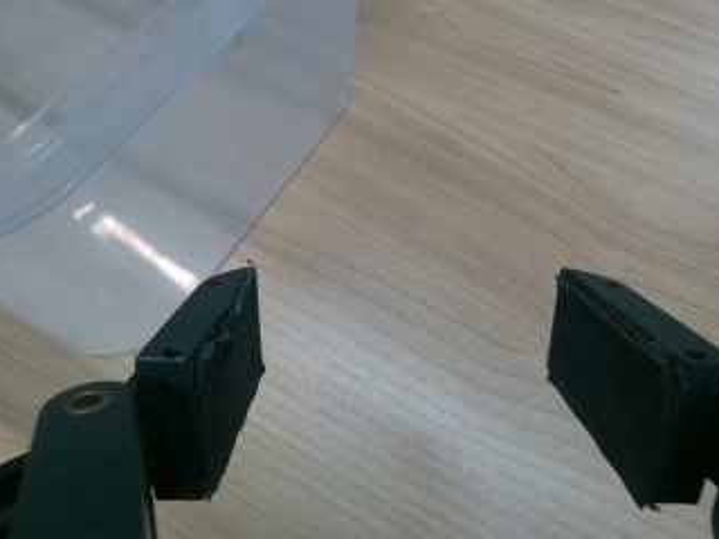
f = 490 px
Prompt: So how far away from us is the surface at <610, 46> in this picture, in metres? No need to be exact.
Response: I'd estimate 0.26 m.

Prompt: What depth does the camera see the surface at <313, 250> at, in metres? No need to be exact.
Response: I'd say 0.19 m.

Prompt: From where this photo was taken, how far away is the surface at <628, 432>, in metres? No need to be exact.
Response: Roughly 0.08 m.

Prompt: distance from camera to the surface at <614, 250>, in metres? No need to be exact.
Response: Depth: 0.20 m.

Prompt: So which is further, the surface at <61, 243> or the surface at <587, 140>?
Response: The surface at <587, 140> is further.

